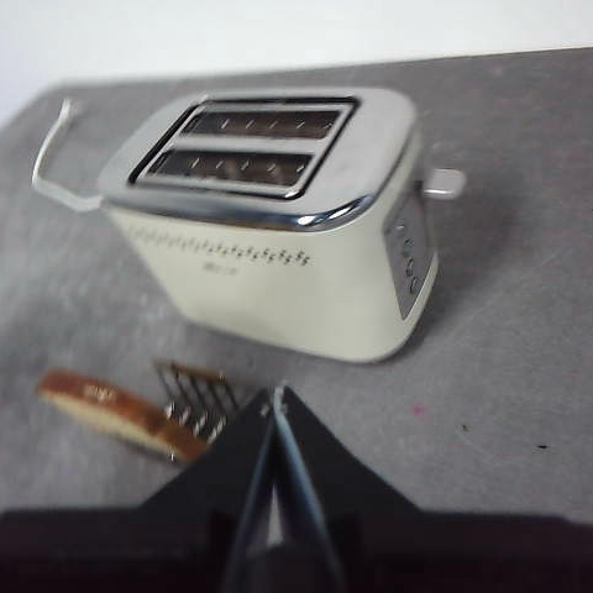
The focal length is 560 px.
Prompt: How far must you still advance to be level with the bread?
A: 58.4 cm B: 33.7 cm C: 101.3 cm D: 19.4 cm
Response: D

Prompt: How long is a straight line from the fingertips to the toaster?
A: 65.8 cm B: 26.0 cm C: 41.4 cm
Response: B

Prompt: Is the bread right of the gripper or left of it?
A: left B: right
Response: A

